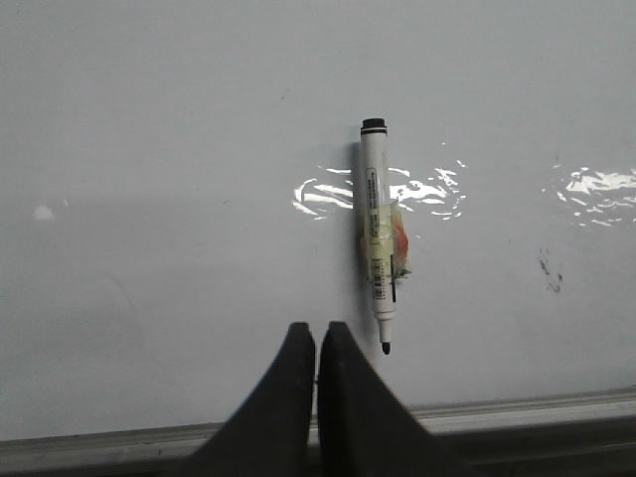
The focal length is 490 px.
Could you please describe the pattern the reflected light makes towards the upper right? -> Bright, wavy, broken streaks
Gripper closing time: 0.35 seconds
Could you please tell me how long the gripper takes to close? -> The gripper takes 0.35 seconds to close.
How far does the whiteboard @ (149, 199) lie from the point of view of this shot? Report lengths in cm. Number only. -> 28.5
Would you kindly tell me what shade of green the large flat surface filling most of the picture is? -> It isn't green; it's whitish-grey
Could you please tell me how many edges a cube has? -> Twelve edges
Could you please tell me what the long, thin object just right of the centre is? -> A marker pen
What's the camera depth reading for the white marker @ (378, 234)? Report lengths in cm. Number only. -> 27.7
